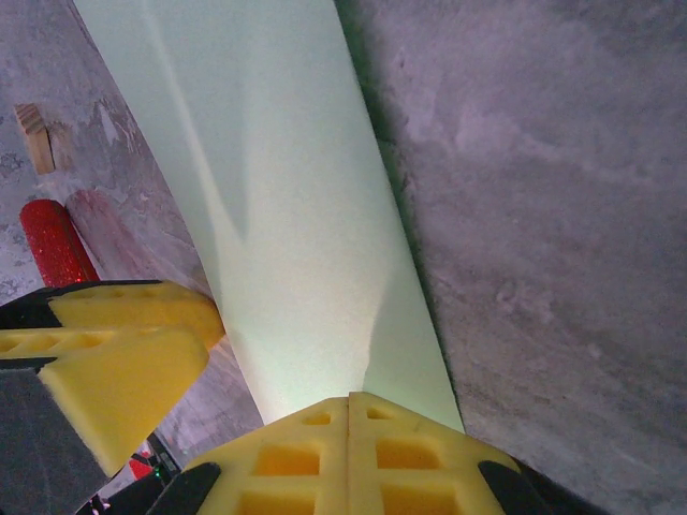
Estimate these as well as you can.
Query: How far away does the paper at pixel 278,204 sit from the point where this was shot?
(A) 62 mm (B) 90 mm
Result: B
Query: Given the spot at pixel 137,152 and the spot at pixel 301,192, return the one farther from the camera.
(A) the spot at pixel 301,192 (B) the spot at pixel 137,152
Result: B
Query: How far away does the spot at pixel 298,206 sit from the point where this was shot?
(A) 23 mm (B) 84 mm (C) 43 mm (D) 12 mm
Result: B
